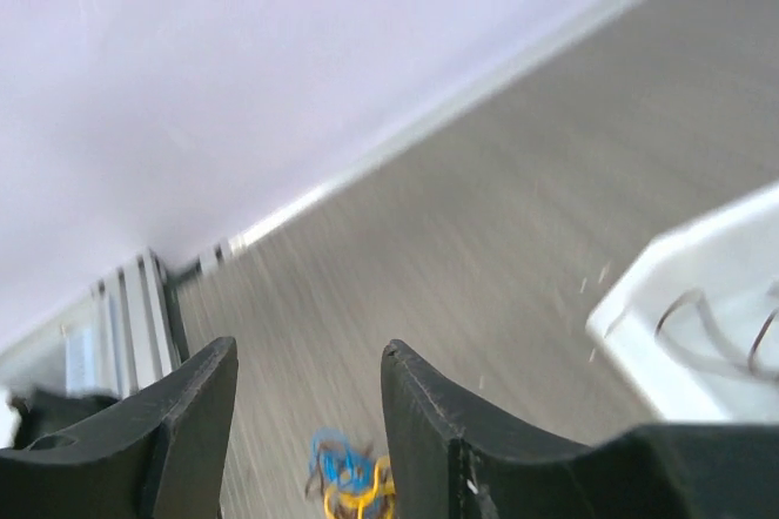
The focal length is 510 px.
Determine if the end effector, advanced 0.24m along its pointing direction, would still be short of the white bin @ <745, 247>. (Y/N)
N
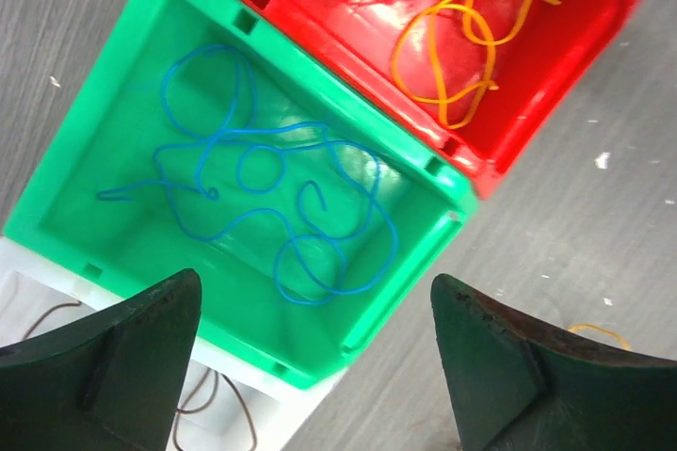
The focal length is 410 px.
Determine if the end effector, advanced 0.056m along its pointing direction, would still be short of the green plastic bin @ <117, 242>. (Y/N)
N
